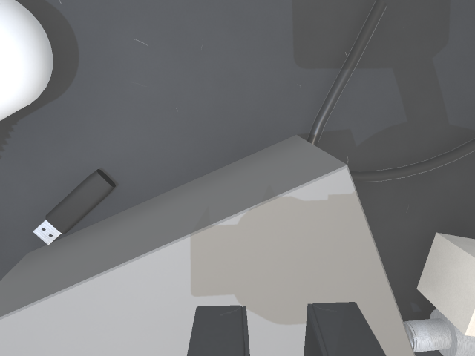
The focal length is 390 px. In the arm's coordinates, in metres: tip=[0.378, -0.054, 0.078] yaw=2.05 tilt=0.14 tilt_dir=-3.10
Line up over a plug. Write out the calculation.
Plug: pixel (75, 206)
Where the gripper would land: (242, 224)
Gap right in the picture ~ -0.089 m
Gap up in the picture ~ -0.015 m, after correcting for the viewing angle (in raw pixels, the point is above the landing spot)
Picture right, in the arm's axes = (cos(yaw), sin(yaw)) = (cos(2.05), sin(2.05)) = (-0.461, 0.887)
Picture up, in the arm's axes = (-sin(yaw), cos(yaw)) = (-0.887, -0.461)
Move = gap right * picture right + gap up * picture up = -0.089 * (-0.461, 0.887) + (-0.015) * (-0.887, -0.461) = (0.054, -0.072) m
New position = tip + move = (0.378, -0.054) + (0.054, -0.072) = (0.432, -0.126) m
Distance to move = sqrt(0.054**2 + (-0.072)**2) = 0.090 m
Lined up before moving (within 0.02 m)? 0.090 >= 0.02, so no
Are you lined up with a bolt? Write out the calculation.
Bolt: pixel (439, 336)
Where the gripper would land: (242, 224)
Gap right in the picture ~ 0.135 m
Gap up in the picture ~ -0.107 m
Picture right, in the arm's axes = (cos(yaw), sin(yaw)) = (cos(2.05), sin(2.05)) = (-0.461, 0.887)
Picture up, in the arm's axes = (-sin(yaw), cos(yaw)) = (-0.887, -0.461)
Move = gap right * picture right + gap up * picture up = 0.135 * (-0.461, 0.887) + (-0.107) * (-0.887, -0.461) = (0.033, 0.169) m
New position = tip + move = (0.378, -0.054) + (0.033, 0.169) = (0.411, 0.115) m
Distance to move = sqrt(0.033**2 + 0.169**2) = 0.172 m
Lined up (within 0.02 m)? 0.172 >= 0.02, so no
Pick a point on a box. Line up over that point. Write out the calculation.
Box: pixel (207, 254)
Where the gripper would land: (242, 224)
Gap right in the picture ~ -0.014 m
Gap up in the picture ~ -0.012 m
Picture right, in the arm's axes = (cos(yaw), sin(yaw)) = (cos(2.05), sin(2.05)) = (-0.461, 0.887)
Picture up, in the arm's axes = (-sin(yaw), cos(yaw)) = (-0.887, -0.461)
Move = gap right * picture right + gap up * picture up = -0.014 * (-0.461, 0.887) + (-0.012) * (-0.887, -0.461) = (0.017, -0.007) m
New position = tip + move = (0.378, -0.054) + (0.017, -0.007) = (0.395, -0.061) m
Distance to move = sqrt(0.017**2 + (-0.007)**2) = 0.018 m
Lined up before moving (within 0.02 m)? 0.018 < 0.02, so yes
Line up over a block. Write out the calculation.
Block: pixel (451, 279)
Where the gripper would land: (242, 224)
Gap right in the picture ~ 0.134 m
Gap up in the picture ~ -0.065 m
Picture right, in the arm's axes = (cos(yaw), sin(yaw)) = (cos(2.05), sin(2.05)) = (-0.461, 0.887)
Picture up, in the arm's axes = (-sin(yaw), cos(yaw)) = (-0.887, -0.461)
Move = gap right * picture right + gap up * picture up = 0.134 * (-0.461, 0.887) + (-0.065) * (-0.887, -0.461) = (-0.004, 0.149) m
New position = tip + move = (0.378, -0.054) + (-0.004, 0.149) = (0.374, 0.095) m
Distance to move = sqrt((-0.004)**2 + 0.149**2) = 0.149 m
Lined up before moving (within 0.02 m)? 0.149 >= 0.02, so no
